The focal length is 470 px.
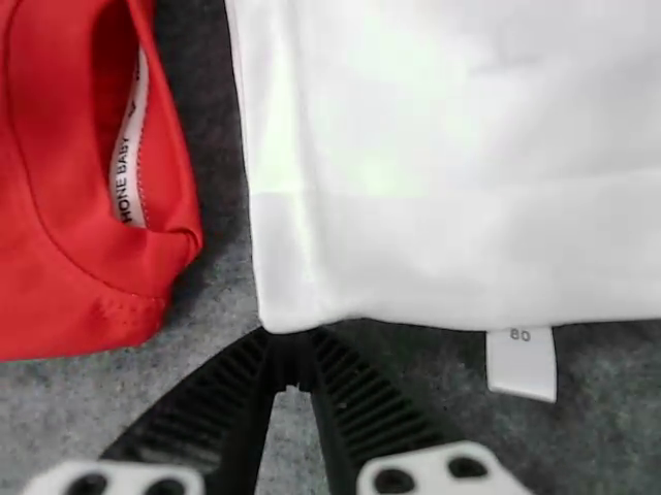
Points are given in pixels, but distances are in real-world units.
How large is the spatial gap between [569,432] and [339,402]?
72 mm

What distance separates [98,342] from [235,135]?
2.93 inches

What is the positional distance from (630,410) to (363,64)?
0.393 feet

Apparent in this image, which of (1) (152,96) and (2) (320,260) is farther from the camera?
(1) (152,96)

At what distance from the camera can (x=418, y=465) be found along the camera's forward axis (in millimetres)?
73

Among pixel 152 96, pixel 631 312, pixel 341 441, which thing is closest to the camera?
pixel 341 441

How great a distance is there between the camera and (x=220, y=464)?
3.04 inches

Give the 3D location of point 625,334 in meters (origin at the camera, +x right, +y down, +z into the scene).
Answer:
(0.082, 0.024, 0.125)

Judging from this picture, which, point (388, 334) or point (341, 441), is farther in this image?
point (388, 334)

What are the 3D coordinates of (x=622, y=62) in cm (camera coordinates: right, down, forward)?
(8.3, -5.0, 12.8)

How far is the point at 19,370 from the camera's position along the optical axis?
156mm

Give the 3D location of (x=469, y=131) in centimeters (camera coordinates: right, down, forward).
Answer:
(4.3, -3.2, 13.3)

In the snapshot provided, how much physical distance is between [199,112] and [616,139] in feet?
0.403

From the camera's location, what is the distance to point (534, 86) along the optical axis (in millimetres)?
129

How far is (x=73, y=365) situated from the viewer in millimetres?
152

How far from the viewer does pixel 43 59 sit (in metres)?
0.124

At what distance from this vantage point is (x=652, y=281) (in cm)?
11.6

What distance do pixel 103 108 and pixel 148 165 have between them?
0.066 ft

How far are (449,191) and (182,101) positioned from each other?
9.2cm

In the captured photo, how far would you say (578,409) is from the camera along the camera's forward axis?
125mm

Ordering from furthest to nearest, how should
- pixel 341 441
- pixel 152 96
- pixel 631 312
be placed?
pixel 152 96, pixel 631 312, pixel 341 441

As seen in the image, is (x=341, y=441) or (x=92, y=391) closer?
(x=341, y=441)

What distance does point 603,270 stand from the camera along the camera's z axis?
0.120m
